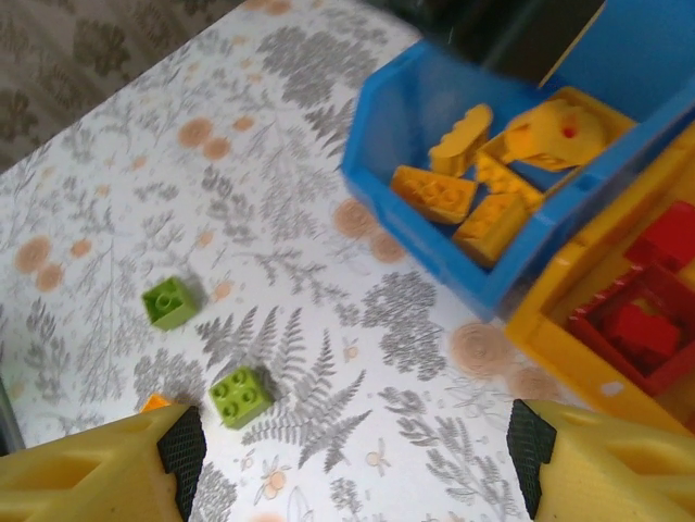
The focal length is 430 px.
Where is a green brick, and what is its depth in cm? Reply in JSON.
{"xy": [240, 397], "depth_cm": 29.3}
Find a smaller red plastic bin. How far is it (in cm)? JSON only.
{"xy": [653, 285], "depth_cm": 27.4}
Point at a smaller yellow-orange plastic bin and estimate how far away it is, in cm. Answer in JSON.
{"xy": [657, 412], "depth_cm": 22.1}
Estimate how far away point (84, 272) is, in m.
0.398
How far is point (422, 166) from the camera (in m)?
0.360
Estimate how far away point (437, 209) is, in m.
0.322
